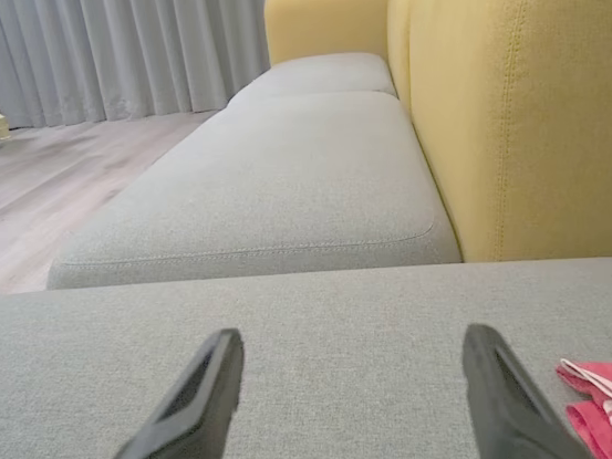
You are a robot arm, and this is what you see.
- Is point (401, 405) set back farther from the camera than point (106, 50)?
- no
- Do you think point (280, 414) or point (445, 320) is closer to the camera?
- point (280, 414)
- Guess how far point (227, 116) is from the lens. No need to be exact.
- 58 inches
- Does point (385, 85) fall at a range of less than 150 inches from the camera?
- yes
